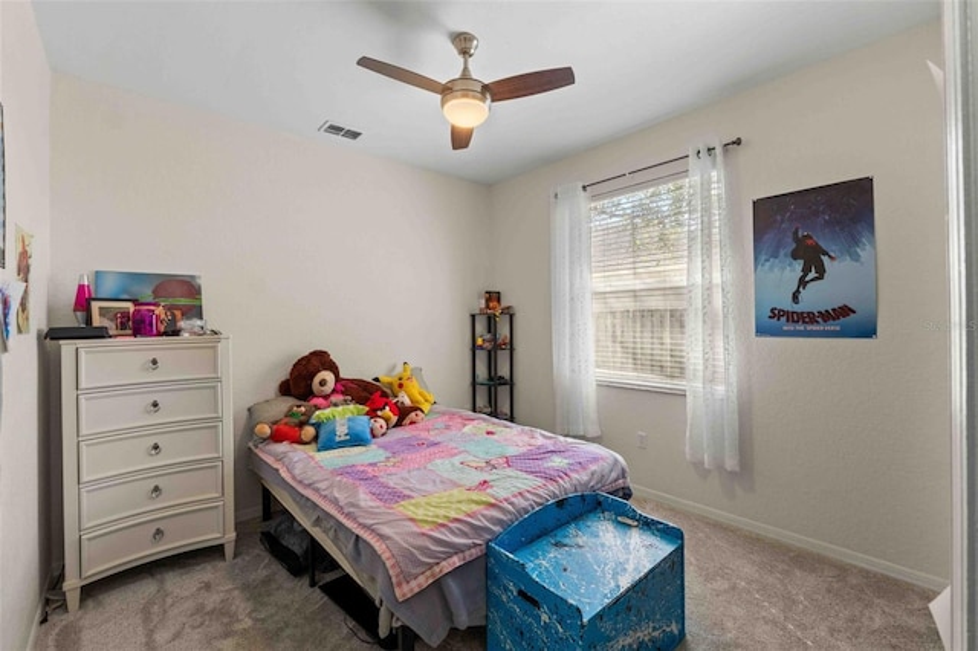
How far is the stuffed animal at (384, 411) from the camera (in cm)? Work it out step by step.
Edges: (379, 391), (379, 437)
Physical size ≈ 31.6 cm
Size in pixels = 437 - 391 = 46 px
Focal length ≈ 440 px
Depth = focal length · physical size / size in pixels = 440 · 31.6 / 46 = 302.3 cm
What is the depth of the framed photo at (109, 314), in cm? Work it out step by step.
Edges: (89, 306), (134, 306)
Physical size ≈ 24.0 cm
Size in pixels = 134 - 89 = 45 px
Depth = focal length · physical size / size in pixels = 440 · 24.0 / 45 = 234.7 cm
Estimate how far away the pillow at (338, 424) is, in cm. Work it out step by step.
Edges: (313, 425), (370, 417)
Physical size ≈ 34.0 cm
Size in pixels = √((370 - 313)² + (425 - 417)²) = 58 px
Depth = focal length · physical size / size in pixels = 440 · 34.0 / 58 = 257.9 cm
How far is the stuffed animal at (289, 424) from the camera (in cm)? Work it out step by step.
Edges: (253, 429), (316, 430)
Physical size ≈ 37.9 cm
Size in pixels = √((316 - 253)² + (430 - 429)²) = 63 px
Depth = focal length · physical size / size in pixels = 440 · 37.9 / 63 = 264.7 cm
